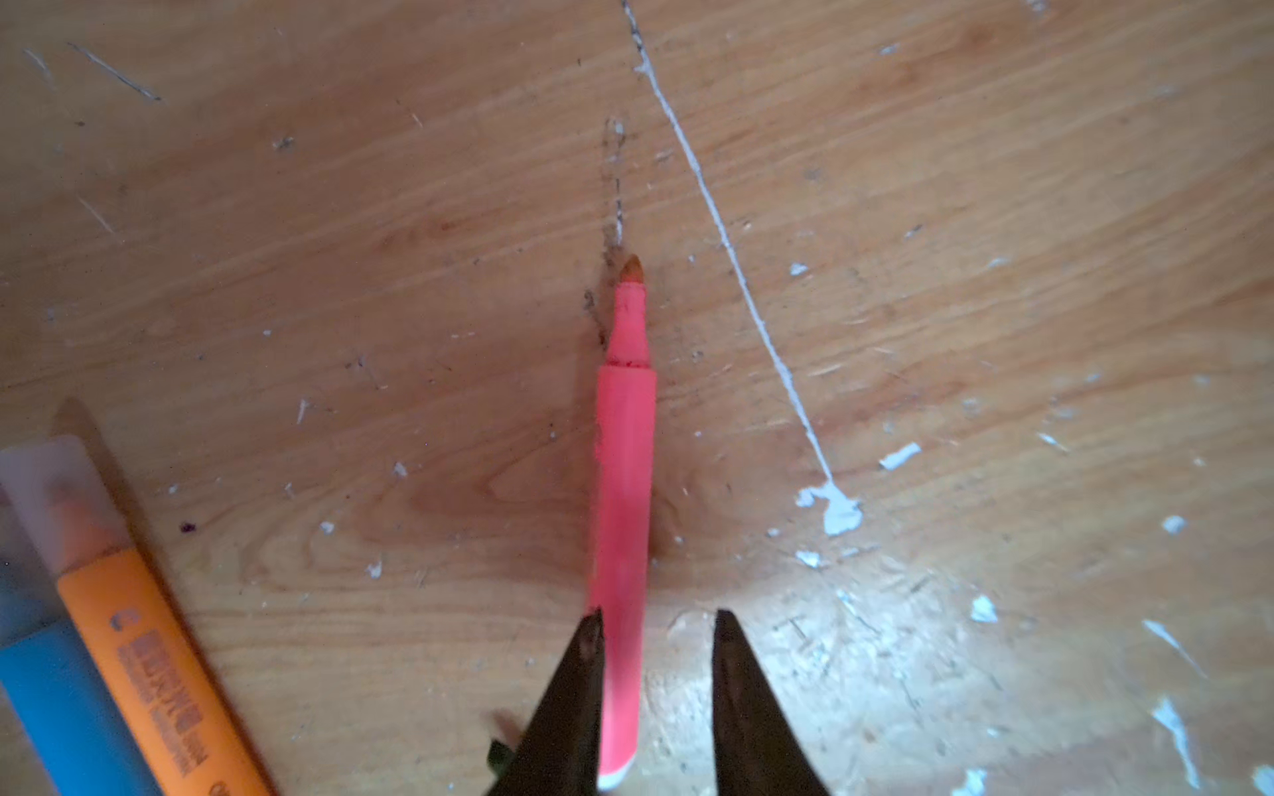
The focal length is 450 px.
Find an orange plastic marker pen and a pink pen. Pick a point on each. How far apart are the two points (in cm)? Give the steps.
Orange plastic marker pen: pixel (174, 714), depth ≈ 12.1 cm
Pink pen: pixel (626, 377), depth ≈ 10.9 cm
Offset across the image ≈ 15.0 cm
Depth offset = 12.1 - 10.9 = 1.2 cm
Distance = √(offset across the image² + depth offset²) = √(15.0² + 1.2²) = 15.0 cm
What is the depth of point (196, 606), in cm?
13.1
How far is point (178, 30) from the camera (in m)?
0.13
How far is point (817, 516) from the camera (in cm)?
11.8
